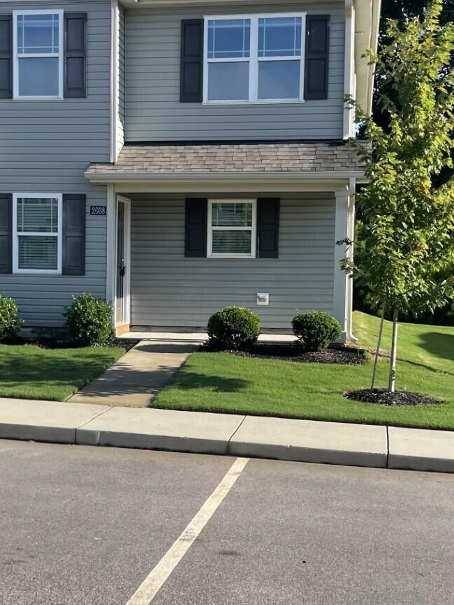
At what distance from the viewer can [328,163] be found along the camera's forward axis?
17.4 meters

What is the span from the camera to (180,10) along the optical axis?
737 inches

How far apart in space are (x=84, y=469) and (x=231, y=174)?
9.26 meters

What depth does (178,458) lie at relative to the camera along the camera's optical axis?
9866mm

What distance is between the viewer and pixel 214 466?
944 cm

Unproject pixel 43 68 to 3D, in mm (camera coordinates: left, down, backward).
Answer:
(3492, -4451, -17949)

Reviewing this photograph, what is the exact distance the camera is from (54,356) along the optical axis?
15.3 metres

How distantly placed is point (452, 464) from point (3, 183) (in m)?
11.3

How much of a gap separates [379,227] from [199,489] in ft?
17.9

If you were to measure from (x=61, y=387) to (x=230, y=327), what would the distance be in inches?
149

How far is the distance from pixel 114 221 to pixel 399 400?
728cm

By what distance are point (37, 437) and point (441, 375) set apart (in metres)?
7.48

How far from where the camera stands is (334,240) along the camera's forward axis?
18283mm

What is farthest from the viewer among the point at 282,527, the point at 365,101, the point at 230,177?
the point at 365,101

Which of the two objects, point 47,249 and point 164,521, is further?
point 47,249

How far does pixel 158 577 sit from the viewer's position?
5.73 metres

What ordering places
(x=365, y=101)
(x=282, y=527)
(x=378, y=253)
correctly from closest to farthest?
(x=282, y=527), (x=378, y=253), (x=365, y=101)

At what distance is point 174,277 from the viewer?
62.4ft

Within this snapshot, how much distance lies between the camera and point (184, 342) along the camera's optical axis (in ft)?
56.3

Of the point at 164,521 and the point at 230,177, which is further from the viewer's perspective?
the point at 230,177

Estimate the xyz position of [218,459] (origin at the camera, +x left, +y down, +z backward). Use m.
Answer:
(0.09, 1.66, -9.86)

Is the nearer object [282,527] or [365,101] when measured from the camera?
[282,527]

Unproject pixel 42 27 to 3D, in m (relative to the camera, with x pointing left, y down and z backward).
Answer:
(3.51, -5.21, -17.95)
